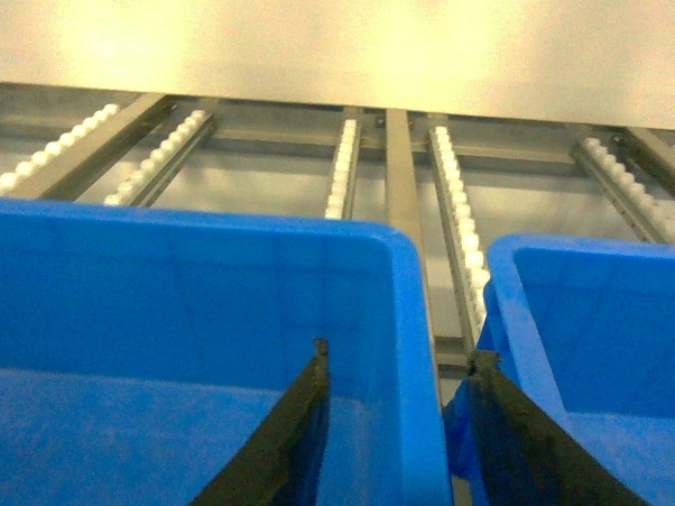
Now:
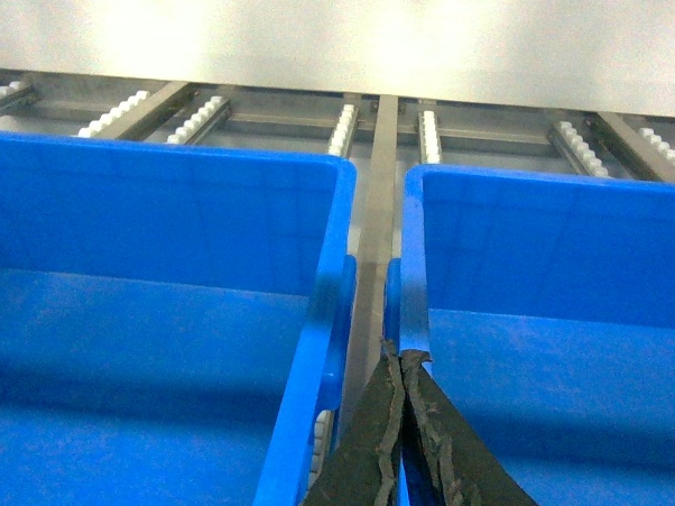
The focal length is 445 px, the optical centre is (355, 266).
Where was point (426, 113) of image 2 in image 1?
[438, 130]
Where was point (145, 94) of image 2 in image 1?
[114, 108]
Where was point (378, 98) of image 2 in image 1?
[384, 112]
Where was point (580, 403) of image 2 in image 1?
out of view
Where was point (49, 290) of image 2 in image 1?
out of view
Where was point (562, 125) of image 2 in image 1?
[589, 142]
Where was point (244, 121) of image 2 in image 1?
[231, 139]
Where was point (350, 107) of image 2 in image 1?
[352, 122]
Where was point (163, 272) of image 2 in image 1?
[134, 365]
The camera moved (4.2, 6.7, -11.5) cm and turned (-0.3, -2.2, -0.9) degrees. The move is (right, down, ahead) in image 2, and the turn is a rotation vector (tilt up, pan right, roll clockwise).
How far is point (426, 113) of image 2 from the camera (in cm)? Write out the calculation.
Same point in image 1: (438, 130)
Lens distortion: small
With the camera's turn undone = (438, 130) rotated by (0.3, 2.2, 0.9) degrees = (458, 128)
Parallax in x = 458 - 426 = 32 px
Pixels from centre = 458 - 355 = 103 px
Depth = (focal length * move right - pixels from centre * move ahead) / parallax = (445 * 4.2 - 103 * (-11.5)) / 32 = (1869 - (-1184.5)) / 32 = 3053.5 / 32 = 95.4 cm
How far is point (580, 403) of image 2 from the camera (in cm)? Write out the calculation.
Same point in image 1: out of view, so can't triangulate
Estimated depth ≈ 39.0 cm
